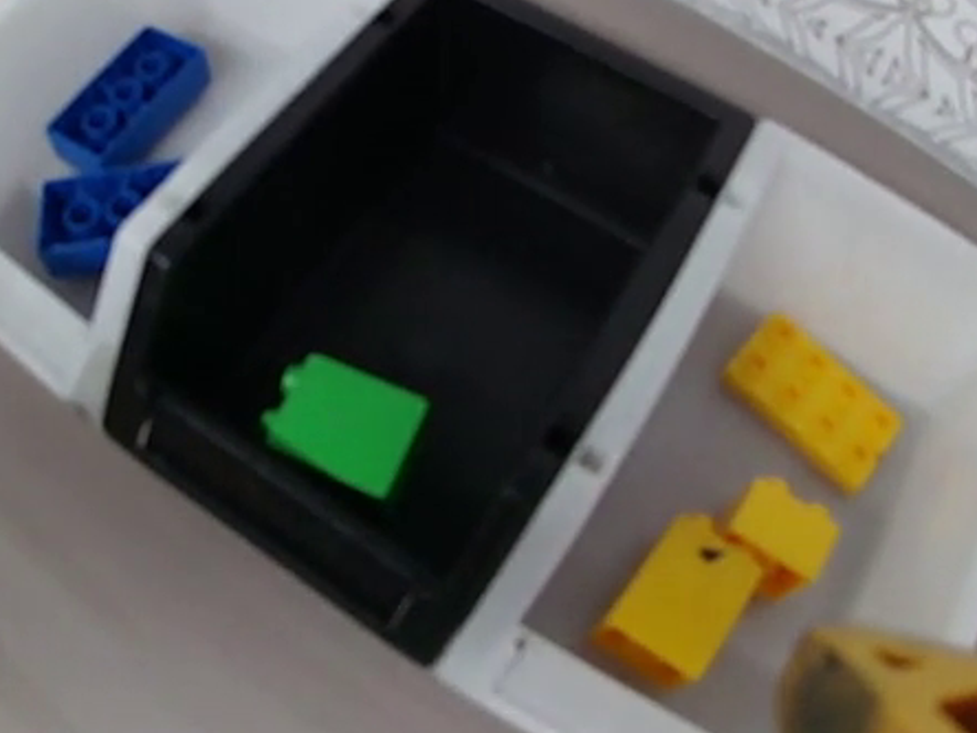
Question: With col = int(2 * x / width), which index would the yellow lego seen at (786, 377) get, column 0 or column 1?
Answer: column 1

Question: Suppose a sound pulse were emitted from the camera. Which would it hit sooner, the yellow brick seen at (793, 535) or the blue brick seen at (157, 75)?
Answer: the yellow brick

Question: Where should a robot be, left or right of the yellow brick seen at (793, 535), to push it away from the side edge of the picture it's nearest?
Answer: right

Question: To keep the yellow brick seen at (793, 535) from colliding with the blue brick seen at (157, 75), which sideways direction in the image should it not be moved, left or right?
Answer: left

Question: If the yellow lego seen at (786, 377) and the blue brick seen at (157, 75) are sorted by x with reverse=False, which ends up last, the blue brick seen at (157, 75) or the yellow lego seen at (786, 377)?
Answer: the yellow lego

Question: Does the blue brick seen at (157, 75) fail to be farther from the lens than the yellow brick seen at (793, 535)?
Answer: no

